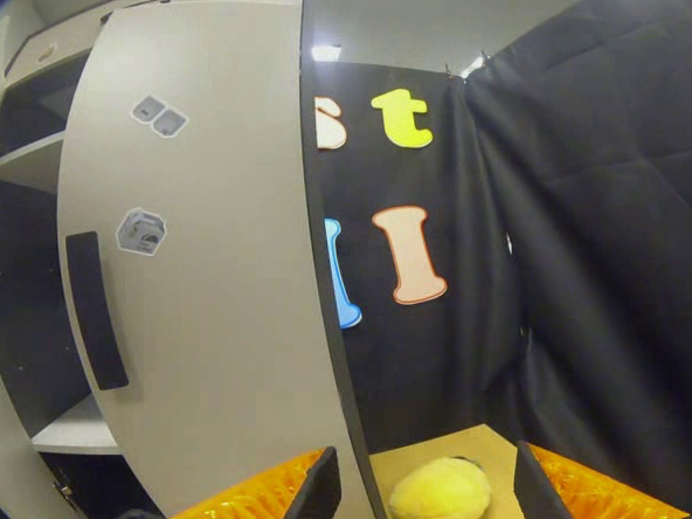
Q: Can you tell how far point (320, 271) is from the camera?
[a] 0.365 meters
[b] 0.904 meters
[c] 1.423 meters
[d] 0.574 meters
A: [a] 0.365 meters
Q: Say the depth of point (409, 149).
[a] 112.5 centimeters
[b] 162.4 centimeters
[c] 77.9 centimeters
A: [a] 112.5 centimeters
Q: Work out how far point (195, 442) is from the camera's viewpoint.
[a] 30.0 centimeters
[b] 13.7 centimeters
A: [a] 30.0 centimeters
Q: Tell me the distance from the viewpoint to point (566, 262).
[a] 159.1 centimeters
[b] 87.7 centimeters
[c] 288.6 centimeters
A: [b] 87.7 centimeters
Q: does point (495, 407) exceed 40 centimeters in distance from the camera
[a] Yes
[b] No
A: [a] Yes
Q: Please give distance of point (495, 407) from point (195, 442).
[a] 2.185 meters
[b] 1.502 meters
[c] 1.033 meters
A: [c] 1.033 meters
